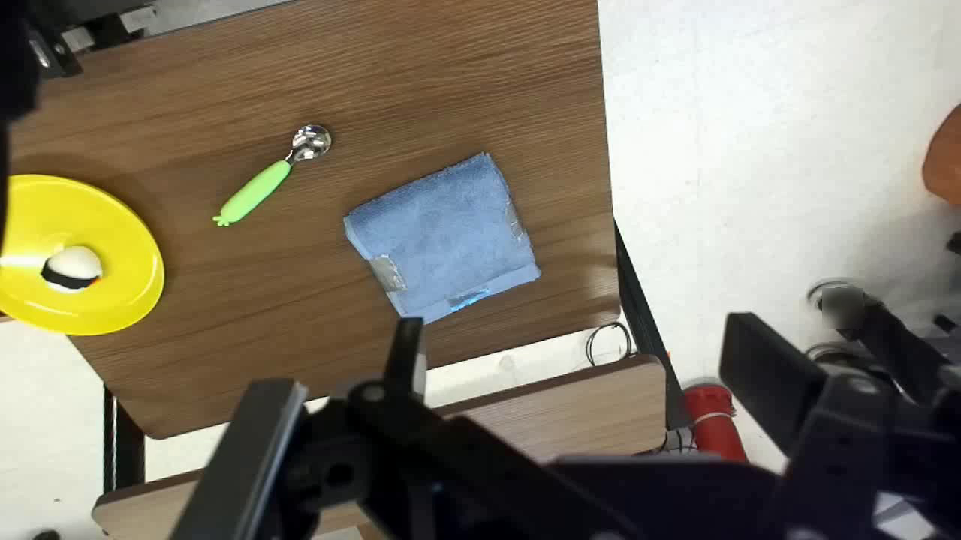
For a two-finger grasp, how wide is the blue towel?
Around 16.6 cm, I'd say.
Work out how far the blue towel is from the camera's viewpoint.
It's about 58.8 cm away.
